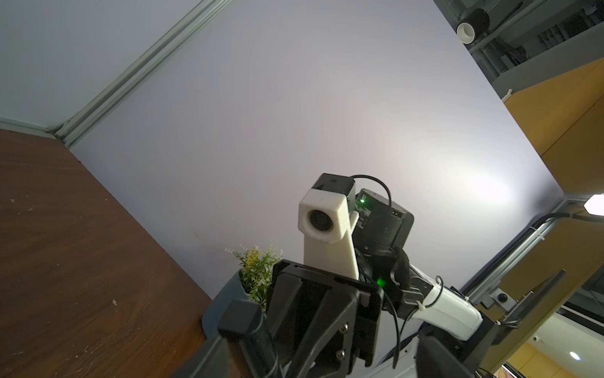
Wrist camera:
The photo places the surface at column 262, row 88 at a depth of 26.2 inches.
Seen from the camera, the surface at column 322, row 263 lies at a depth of 9.0 inches.
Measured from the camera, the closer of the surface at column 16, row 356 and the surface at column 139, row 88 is the surface at column 16, row 356.
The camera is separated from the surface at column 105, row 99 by 25.3 inches.
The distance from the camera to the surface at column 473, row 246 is 27.1 inches.
